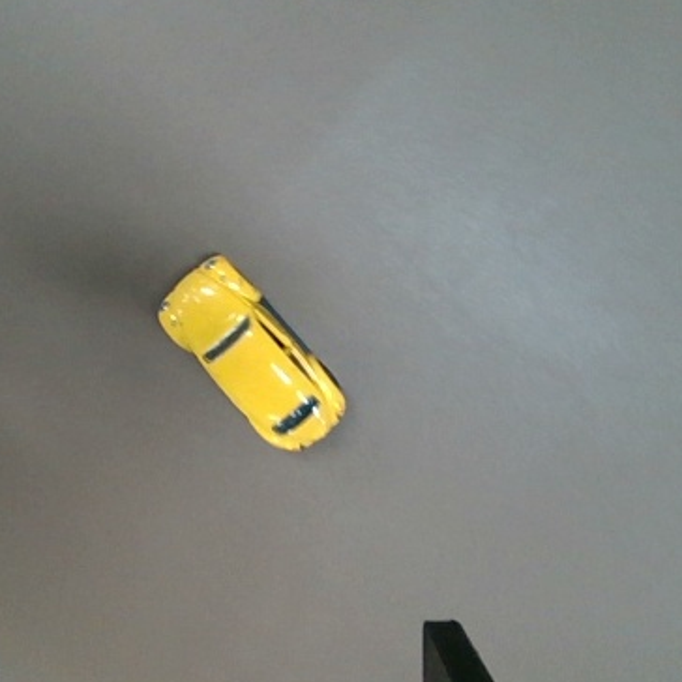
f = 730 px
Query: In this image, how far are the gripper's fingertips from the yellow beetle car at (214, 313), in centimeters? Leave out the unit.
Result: 19.3
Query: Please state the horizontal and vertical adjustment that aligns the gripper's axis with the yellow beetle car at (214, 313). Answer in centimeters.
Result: 0.8 left, then 6.4 up
